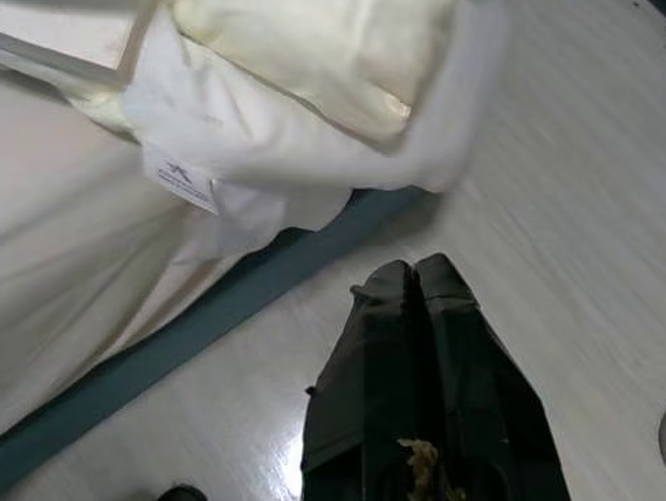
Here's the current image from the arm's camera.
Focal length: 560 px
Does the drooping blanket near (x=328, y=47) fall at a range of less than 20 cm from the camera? no
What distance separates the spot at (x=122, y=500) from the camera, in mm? It's about 650 mm away.
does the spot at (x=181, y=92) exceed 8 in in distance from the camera yes
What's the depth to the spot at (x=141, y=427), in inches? About 26.7 in.
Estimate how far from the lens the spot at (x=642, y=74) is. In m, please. I'd say 0.836 m.
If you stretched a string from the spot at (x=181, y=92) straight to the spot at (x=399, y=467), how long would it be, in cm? That's roughly 23.0 cm.
